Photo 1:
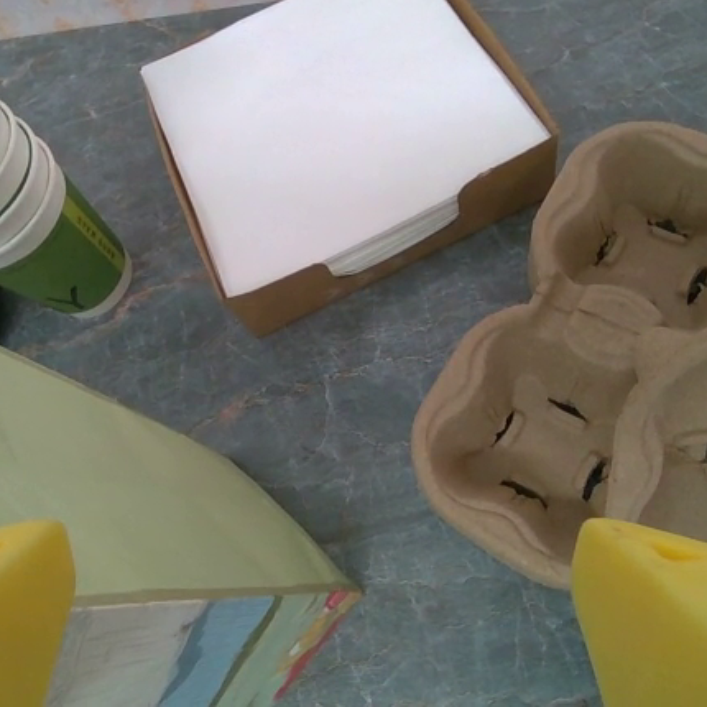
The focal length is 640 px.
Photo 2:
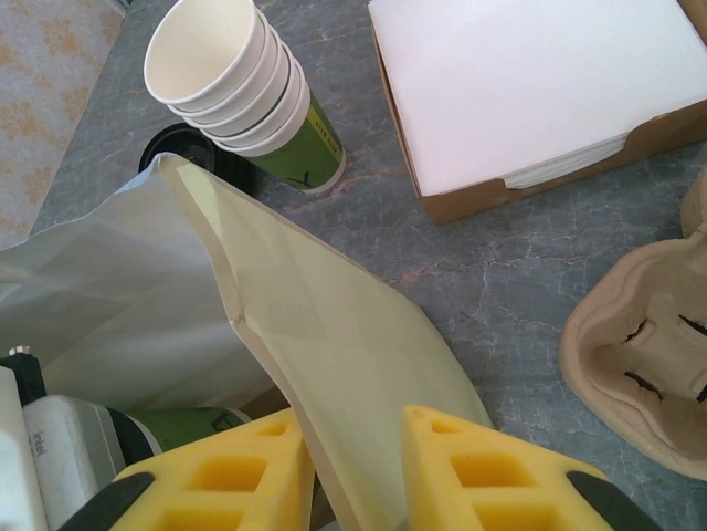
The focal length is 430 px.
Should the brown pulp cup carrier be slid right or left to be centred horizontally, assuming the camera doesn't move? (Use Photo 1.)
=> left
